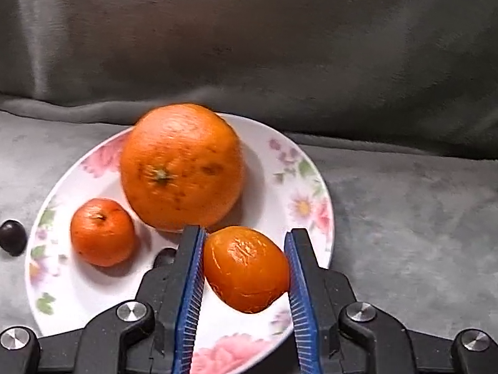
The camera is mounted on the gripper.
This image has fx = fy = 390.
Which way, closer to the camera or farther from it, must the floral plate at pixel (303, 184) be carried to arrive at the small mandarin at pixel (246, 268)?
Closer.
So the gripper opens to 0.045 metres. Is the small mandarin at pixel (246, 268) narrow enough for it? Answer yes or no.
Yes.
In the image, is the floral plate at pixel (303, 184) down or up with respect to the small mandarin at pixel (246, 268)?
Up.
